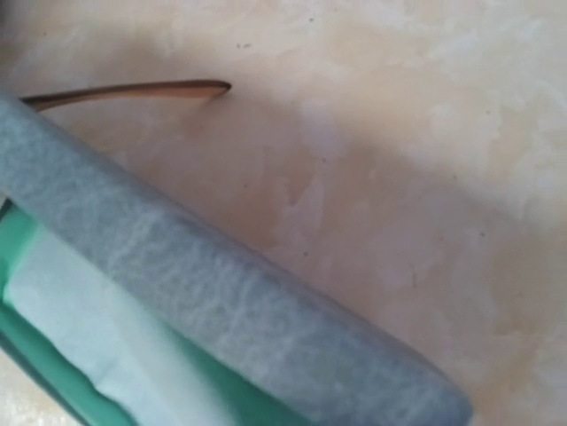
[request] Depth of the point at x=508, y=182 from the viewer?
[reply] 15.2 cm.
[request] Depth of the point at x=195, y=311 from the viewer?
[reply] 7.5 cm.
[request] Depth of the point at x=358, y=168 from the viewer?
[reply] 16.2 cm.
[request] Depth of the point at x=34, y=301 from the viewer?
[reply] 16.7 cm.
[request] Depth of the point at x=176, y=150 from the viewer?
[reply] 17.4 cm.
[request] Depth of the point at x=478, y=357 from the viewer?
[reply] 14.2 cm.
